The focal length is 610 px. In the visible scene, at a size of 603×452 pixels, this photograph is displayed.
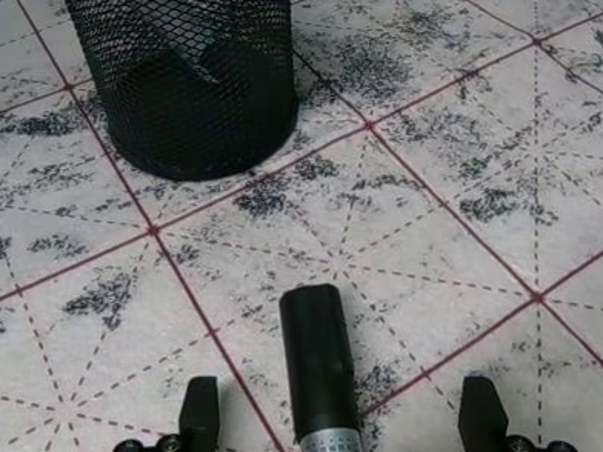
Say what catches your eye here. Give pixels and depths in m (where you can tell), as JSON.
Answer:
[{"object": "mesh pen holder", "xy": [183, 5]}, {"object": "marker", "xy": [322, 374], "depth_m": 0.175}]

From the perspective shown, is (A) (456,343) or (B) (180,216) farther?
(B) (180,216)

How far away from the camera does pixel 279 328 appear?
0.666 feet

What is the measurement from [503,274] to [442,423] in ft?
0.194

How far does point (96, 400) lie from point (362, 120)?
15.1 centimetres

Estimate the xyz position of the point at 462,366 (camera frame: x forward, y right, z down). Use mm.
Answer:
(193, 51, 45)

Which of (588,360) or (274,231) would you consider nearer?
(588,360)

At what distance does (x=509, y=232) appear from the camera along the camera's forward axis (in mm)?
223

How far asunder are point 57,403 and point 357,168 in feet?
0.449

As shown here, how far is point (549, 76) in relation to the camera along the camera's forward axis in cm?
27.4

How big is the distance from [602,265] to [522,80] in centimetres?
10.0

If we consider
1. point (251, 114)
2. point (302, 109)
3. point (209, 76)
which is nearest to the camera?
point (209, 76)

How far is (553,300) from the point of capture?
205 millimetres

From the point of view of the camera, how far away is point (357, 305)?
0.679ft

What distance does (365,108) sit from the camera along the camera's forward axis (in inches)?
10.41

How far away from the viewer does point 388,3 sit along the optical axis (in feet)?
1.023

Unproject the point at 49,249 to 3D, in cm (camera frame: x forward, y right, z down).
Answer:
(22.4, -9.2, 0.9)

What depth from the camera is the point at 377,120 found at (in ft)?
0.854
